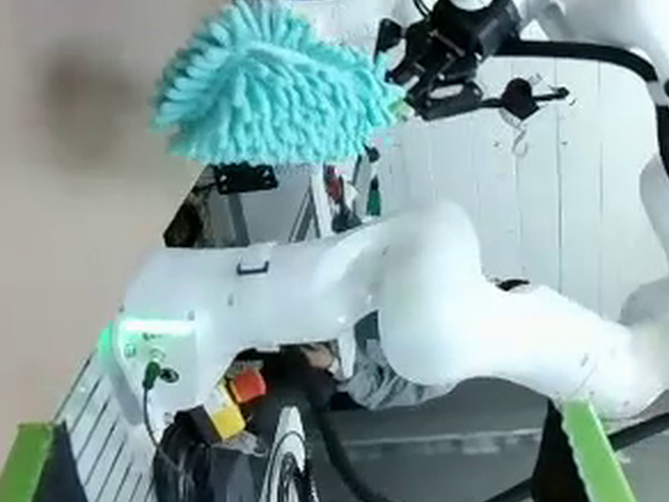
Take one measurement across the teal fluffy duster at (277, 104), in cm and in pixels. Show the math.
True size ≈ 10.9 cm
Edge pixels: (277, 5), (277, 163)
Apparent size = 163 − 5 = 158 px
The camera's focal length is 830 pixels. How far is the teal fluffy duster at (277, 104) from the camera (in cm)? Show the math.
Distance from the camera = focal length × true size / apparent size = 830 × 10.9 / 158 = 57.3 cm
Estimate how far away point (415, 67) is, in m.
0.80
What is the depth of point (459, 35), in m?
0.77
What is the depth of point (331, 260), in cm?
86.7
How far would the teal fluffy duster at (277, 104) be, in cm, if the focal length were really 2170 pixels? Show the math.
Distance from the camera = focal length × true size / apparent size = 2170 × 10.9 / 158 = 149.7 cm
